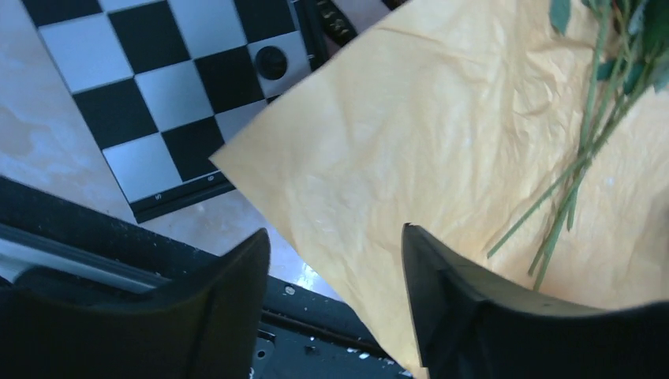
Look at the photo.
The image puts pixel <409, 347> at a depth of 12.7 inches.
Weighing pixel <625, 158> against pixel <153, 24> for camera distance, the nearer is pixel <153, 24>.
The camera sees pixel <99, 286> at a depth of 10.1 inches.
